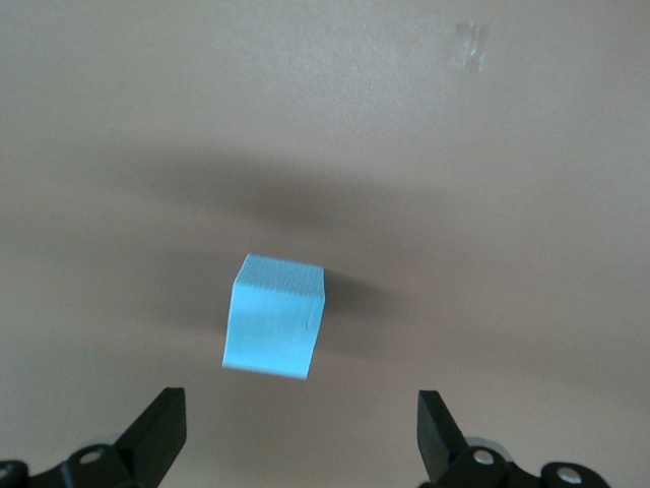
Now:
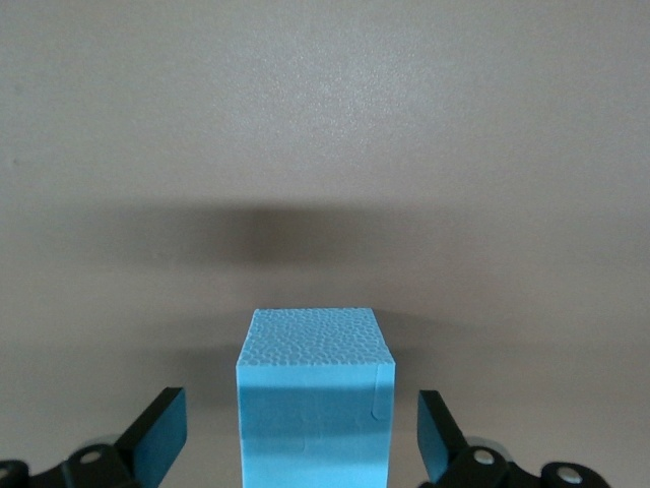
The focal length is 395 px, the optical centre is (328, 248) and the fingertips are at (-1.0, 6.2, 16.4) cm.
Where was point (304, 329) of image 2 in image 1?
[276, 272]
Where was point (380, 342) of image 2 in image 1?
[321, 287]
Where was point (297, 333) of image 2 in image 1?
[271, 274]
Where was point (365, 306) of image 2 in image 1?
[320, 265]
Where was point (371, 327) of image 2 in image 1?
[318, 278]
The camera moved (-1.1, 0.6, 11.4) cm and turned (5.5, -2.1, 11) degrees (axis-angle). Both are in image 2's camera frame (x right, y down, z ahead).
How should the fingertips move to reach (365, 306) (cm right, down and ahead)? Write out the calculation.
Match in image 1: (320, 265)
Lens distortion: small, but there's too little parallax to triangulate reliably
Depth ≈ 20.1 cm
Right of the camera = (x - centre x) * depth / focal length = (365 - 328) * 20.1 / 395 = 1.9 cm
Down from the camera = (y - centre y) * depth / focal length = (306 - 248) * 20.1 / 395 = 3.0 cm
Offset = (right, down, depth) - fingertips = (1.9, 3.0, 20.1) - (-1.0, 6.2, 16.4) = (2.9, -3.2, 3.7) cm
Between the fingers? no
